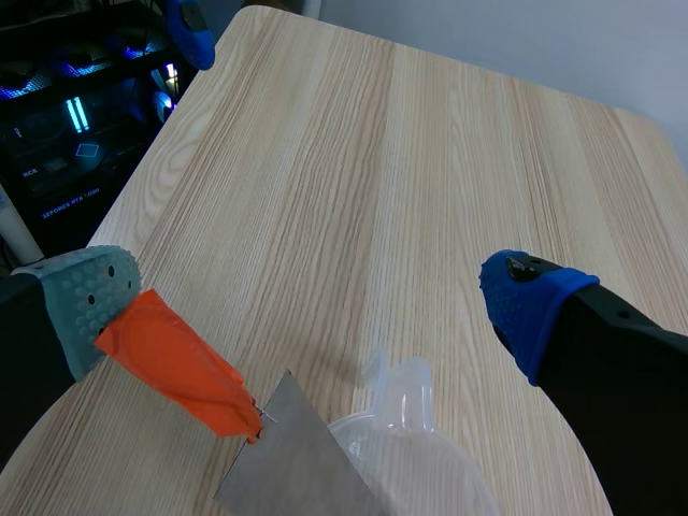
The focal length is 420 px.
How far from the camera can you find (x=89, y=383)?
0.806ft

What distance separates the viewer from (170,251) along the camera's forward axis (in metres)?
0.309

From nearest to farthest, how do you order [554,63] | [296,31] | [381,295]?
[381,295], [296,31], [554,63]

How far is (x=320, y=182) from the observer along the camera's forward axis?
15.01 inches

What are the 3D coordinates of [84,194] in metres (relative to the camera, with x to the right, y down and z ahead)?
(-0.575, -0.133, 0.900)

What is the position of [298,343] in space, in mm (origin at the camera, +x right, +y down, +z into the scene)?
(-36, 60, 288)

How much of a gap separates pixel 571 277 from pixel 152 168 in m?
0.345

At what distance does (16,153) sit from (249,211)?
2.390 ft

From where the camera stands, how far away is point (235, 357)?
0.273 m

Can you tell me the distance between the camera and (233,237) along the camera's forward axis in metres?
0.328

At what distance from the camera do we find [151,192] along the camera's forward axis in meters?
0.334

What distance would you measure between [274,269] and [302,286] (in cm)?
2.5

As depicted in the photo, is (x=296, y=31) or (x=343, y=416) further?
(x=296, y=31)

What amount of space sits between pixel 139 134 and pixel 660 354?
110.1cm

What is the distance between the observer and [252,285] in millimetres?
306

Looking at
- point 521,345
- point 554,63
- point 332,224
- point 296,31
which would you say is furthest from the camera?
point 554,63

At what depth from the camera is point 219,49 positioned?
18.22 inches

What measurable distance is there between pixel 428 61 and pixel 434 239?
0.979 ft

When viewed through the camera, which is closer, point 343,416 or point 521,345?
point 521,345

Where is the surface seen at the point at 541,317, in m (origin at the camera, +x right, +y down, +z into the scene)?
(0.042, 0.014, 0.091)

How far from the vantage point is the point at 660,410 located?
0.065 m

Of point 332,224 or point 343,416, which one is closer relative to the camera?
point 343,416

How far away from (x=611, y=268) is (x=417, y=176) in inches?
8.03
